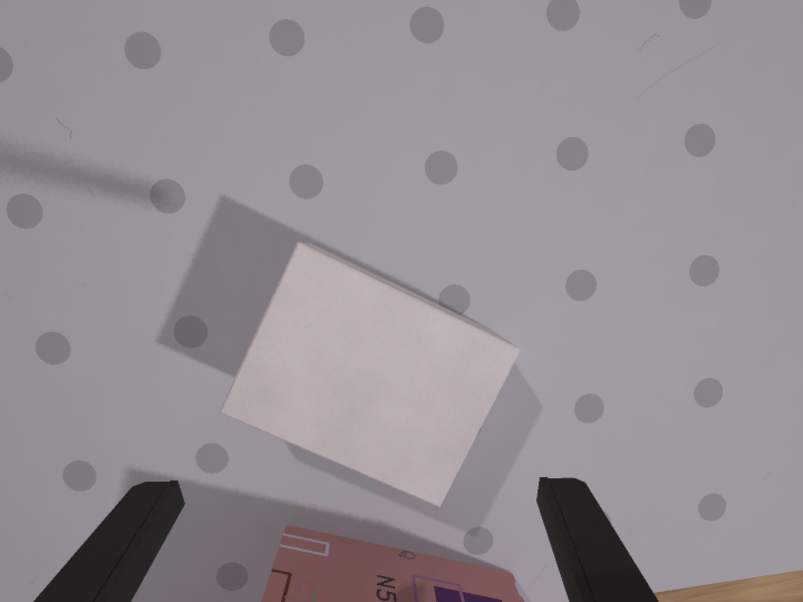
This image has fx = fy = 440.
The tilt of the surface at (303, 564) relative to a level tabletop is 90 degrees.
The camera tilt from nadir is 7 degrees.
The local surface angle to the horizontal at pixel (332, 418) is 0 degrees.
